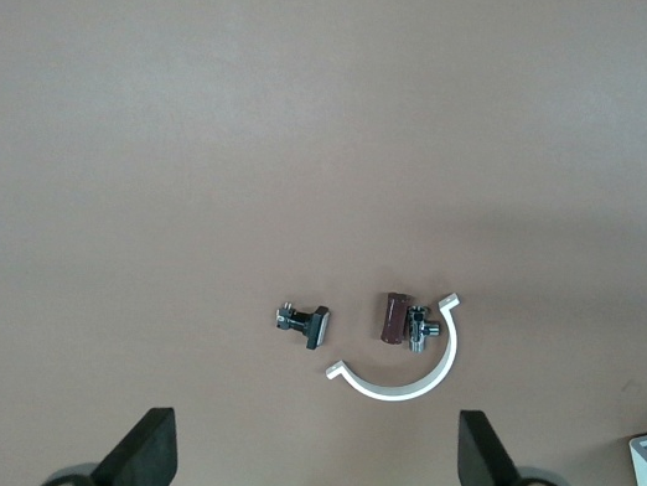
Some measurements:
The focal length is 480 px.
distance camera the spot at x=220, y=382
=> It's 66.6 cm away.
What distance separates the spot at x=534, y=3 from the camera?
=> It's roughly 54.2 cm from the lens.
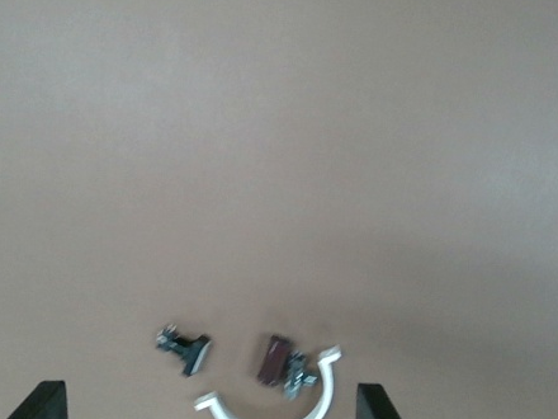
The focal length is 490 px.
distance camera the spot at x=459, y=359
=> It's 64.1 cm away.
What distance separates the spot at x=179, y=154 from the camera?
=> It's roughly 61.5 cm from the lens.
